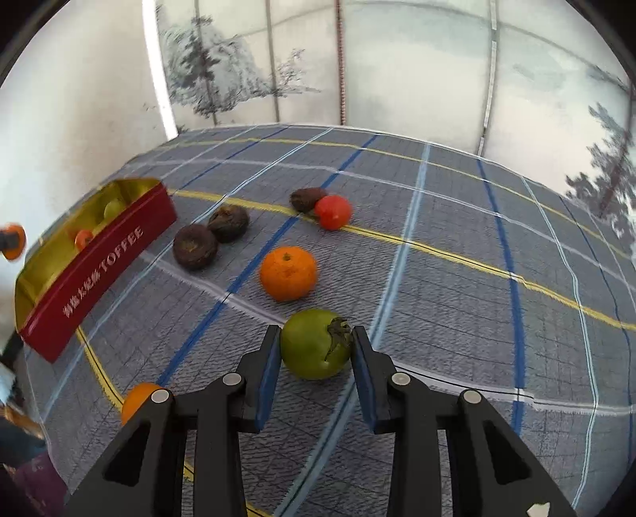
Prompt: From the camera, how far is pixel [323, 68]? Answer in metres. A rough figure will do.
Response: 0.68

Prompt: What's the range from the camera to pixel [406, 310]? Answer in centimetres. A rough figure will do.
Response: 15

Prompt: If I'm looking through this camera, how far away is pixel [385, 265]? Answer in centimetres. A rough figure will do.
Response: 18

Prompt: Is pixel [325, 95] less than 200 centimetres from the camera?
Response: yes

